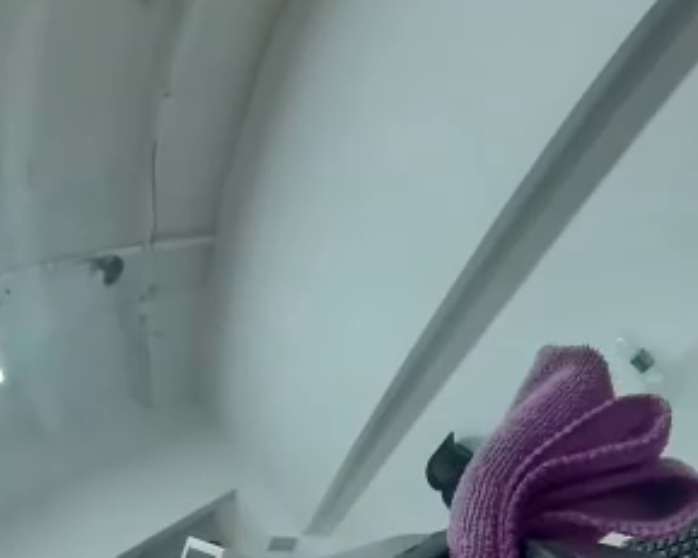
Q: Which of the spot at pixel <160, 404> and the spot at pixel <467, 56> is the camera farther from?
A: The spot at pixel <160, 404>
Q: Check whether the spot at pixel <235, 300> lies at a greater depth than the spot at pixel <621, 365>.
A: Yes
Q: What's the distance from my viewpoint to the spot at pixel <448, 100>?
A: 117.5 cm
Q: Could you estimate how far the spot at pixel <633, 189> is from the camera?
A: 86.9 cm
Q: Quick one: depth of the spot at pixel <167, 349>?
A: 290.5 cm
